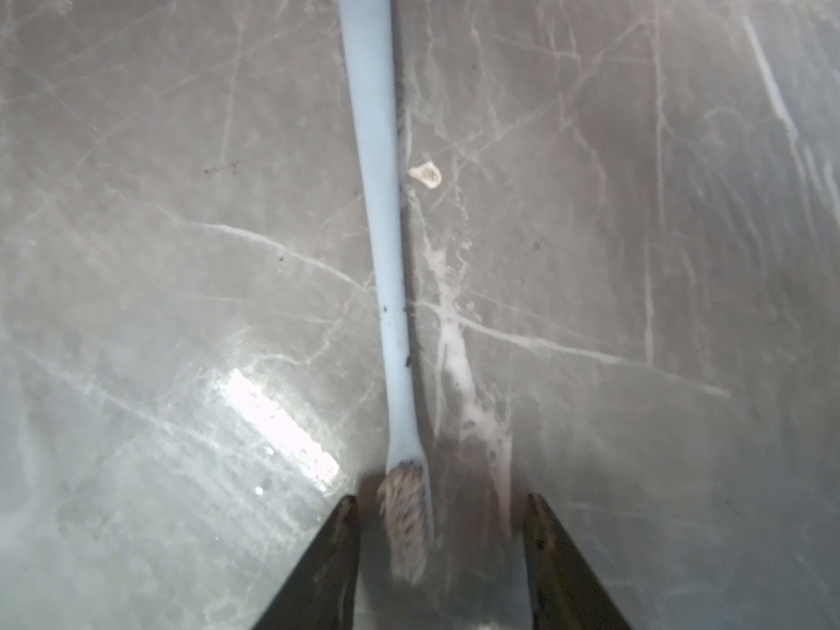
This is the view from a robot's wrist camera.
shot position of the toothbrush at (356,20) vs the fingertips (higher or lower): Higher.
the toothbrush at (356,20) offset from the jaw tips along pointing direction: 59 mm.
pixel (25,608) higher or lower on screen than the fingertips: Lower.
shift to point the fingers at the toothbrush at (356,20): 23 mm to the left, then 99 mm up.
